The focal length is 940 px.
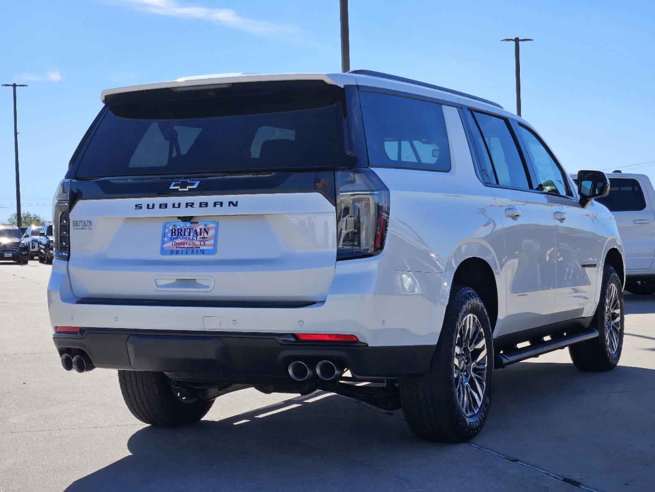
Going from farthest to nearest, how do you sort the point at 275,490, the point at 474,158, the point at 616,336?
the point at 616,336
the point at 474,158
the point at 275,490

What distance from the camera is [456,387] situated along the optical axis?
16.9 ft

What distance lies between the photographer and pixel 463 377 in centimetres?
527

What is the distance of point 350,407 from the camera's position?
21.1ft

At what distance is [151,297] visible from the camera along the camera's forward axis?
477cm

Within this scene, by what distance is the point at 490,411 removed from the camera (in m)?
6.27

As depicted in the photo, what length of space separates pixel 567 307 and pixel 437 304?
2452mm

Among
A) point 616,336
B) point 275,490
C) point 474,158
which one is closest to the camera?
point 275,490

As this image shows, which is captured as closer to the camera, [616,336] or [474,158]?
[474,158]

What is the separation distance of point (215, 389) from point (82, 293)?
1.20 metres

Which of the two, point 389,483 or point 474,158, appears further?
point 474,158

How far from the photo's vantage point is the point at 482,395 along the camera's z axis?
547 cm

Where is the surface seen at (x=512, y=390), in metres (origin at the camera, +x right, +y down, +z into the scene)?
(1.40, 1.09, 7.12)

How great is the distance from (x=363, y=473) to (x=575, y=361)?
3.81m

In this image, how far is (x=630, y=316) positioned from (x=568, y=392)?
19.3 ft

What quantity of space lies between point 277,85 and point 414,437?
217cm

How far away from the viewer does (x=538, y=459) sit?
492cm

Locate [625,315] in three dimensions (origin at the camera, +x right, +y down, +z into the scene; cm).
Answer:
(397, 93, 1253)

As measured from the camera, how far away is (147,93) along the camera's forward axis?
16.6 ft

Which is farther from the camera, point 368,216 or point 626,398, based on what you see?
point 626,398

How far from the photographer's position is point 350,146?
15.0ft

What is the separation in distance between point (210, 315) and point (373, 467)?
3.79ft

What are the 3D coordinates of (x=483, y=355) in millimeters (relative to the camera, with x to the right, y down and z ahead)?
(905, 633, 5453)
